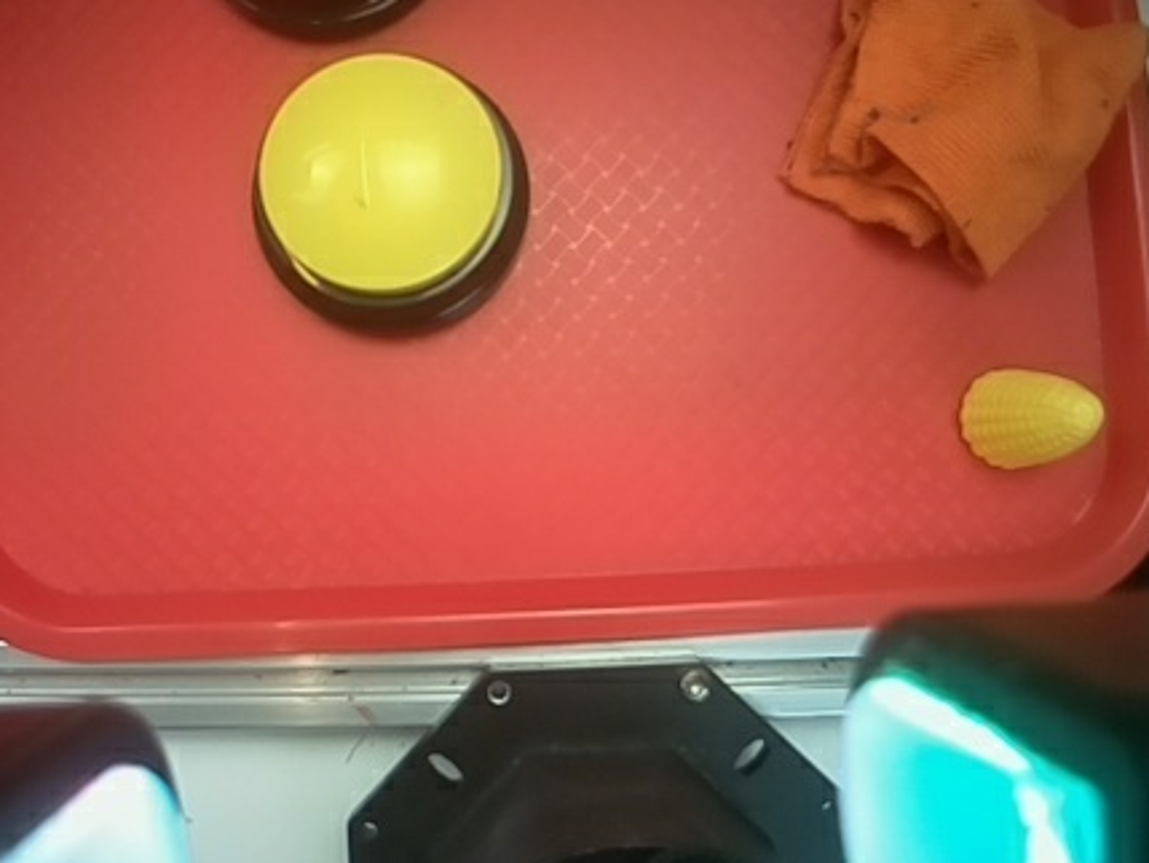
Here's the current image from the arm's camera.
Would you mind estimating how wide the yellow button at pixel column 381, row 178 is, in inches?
Approximately 3.1 in

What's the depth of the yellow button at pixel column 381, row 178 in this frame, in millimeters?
Approximately 253 mm

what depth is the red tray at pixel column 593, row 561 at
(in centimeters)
Approximately 28.7 cm

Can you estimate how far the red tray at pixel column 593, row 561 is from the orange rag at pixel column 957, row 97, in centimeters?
Approximately 18.2 cm

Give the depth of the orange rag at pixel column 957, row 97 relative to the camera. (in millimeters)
Approximately 262 mm

